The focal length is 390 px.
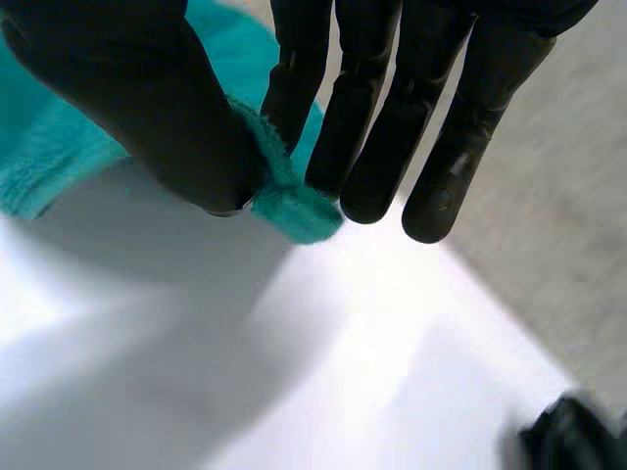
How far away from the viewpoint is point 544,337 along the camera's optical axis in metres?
0.554

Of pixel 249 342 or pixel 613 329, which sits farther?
pixel 613 329

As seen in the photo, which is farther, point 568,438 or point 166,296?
point 568,438

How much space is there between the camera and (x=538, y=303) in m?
0.550

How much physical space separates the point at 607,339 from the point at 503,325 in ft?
0.422

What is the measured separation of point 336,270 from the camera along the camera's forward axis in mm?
361

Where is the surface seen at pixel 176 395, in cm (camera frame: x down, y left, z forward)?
(8.1, 6.6, 18.9)

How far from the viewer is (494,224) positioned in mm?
563

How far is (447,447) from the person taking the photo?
285 millimetres

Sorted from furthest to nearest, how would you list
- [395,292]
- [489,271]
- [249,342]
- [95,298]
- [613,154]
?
[489,271]
[613,154]
[395,292]
[249,342]
[95,298]

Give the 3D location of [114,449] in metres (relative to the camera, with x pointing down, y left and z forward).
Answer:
(0.091, 0.081, 0.158)

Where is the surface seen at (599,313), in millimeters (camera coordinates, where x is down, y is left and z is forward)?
(111, -389, 515)

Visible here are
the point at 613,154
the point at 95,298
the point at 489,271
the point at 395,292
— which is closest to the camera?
the point at 95,298

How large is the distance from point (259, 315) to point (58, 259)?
4.79 inches

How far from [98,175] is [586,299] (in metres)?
0.594

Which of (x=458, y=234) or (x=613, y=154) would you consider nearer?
(x=613, y=154)

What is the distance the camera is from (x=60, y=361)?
168mm

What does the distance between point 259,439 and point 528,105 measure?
0.532m

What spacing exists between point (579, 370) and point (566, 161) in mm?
293

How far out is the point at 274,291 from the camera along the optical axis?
28.7cm

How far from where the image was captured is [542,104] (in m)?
0.509

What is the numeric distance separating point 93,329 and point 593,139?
58.0 centimetres

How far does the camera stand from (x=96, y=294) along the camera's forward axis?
200mm
